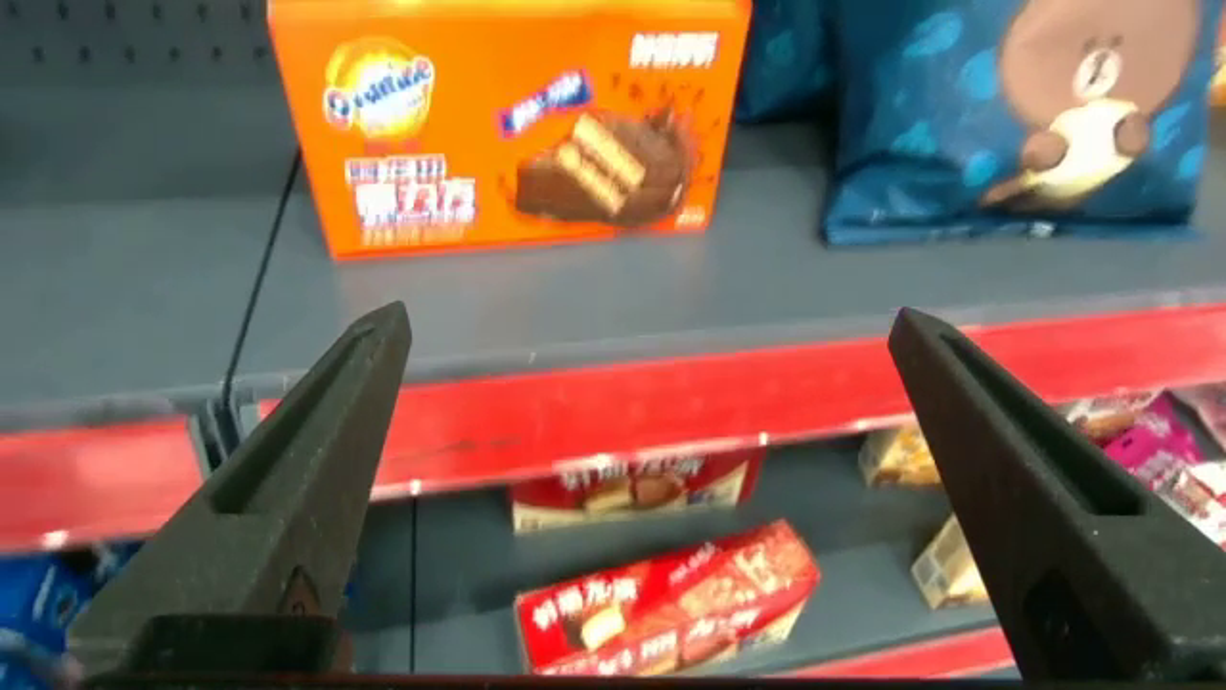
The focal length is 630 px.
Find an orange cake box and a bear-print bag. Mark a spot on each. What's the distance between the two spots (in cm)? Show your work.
Orange cake box: pixel (508, 123), depth ≈ 25.3 cm
Bear-print bag: pixel (1023, 108), depth ≈ 27.8 cm
Offset in the image plane ≈ 22.6 cm
Depth offset = 27.8 − 25.3 = 2.5 cm
Total distance = √(offset in the image plane² + depth offset²) = √(22.6² + 2.5²) = 22.7 cm
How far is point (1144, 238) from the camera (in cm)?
33.1
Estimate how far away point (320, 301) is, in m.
0.253
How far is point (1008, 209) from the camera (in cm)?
30.5
